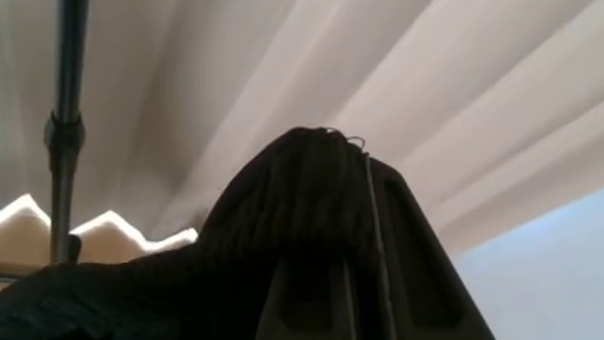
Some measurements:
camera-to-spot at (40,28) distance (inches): 26
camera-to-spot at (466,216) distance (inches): 47
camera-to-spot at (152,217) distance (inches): 44
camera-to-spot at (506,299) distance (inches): 45
